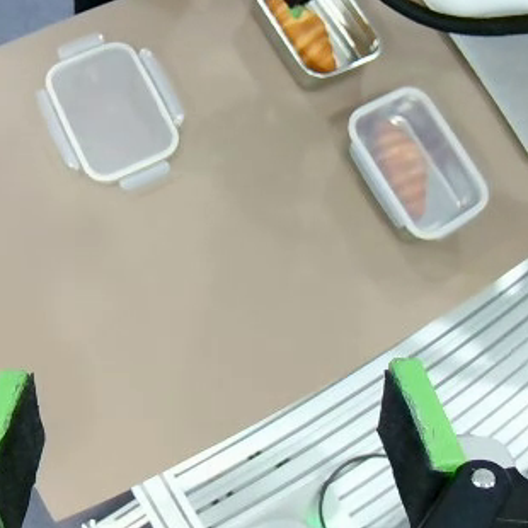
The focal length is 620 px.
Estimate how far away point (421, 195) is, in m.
0.795
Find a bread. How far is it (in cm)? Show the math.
Location: (402, 162)
Endpoints: (378, 122), (425, 200)
Apparent size = √((425 - 378)² + (200 - 122)²) = 91 px
Real size ≈ 12.4 cm
Distance = focal length × real size / apparent size = 620 × 12.4 / 91 = 84.5 cm
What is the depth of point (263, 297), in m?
0.739
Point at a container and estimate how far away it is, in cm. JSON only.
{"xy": [406, 120], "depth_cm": 82.1}
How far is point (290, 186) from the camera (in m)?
0.788
